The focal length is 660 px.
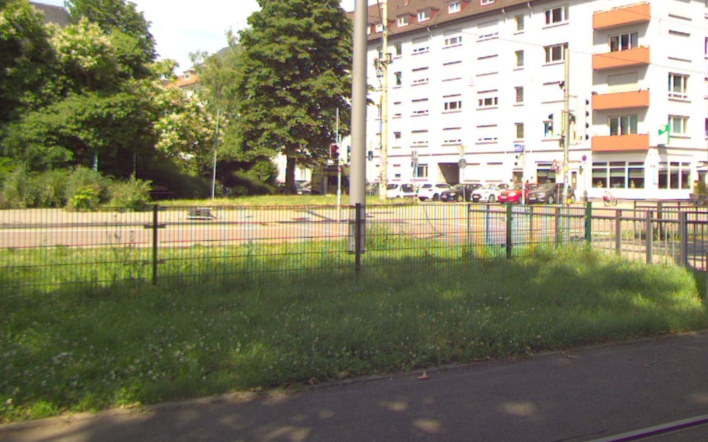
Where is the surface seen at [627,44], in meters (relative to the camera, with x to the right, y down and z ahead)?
(18.99, -11.74, 43.37)

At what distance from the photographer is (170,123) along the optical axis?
32564 millimetres

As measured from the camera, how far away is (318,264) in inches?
368

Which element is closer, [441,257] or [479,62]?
[441,257]

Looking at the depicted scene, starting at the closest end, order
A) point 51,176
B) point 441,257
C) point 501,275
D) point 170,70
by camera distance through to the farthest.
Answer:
1. point 501,275
2. point 441,257
3. point 51,176
4. point 170,70

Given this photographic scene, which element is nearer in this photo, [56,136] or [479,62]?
[56,136]

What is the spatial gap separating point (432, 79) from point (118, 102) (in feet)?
116

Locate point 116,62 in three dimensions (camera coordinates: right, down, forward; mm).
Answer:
(-10878, -7018, 30851)

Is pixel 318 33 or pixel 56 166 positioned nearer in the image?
pixel 56 166

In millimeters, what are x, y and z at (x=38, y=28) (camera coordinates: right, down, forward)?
(-14735, -8713, 31723)

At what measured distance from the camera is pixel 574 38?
1872 inches

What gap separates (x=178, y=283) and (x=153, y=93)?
2625cm

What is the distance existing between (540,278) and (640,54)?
4040 centimetres

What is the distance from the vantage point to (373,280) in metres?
8.66

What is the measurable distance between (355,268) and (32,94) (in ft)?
92.6

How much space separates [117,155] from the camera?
3373cm

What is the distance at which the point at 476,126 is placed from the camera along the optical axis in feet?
184

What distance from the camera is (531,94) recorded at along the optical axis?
51.1 metres

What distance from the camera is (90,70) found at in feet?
104

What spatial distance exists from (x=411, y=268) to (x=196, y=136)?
26176mm

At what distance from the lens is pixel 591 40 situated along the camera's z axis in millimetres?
46444

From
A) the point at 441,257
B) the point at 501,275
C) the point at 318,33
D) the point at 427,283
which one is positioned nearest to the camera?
the point at 427,283

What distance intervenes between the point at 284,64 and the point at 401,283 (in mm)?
34164
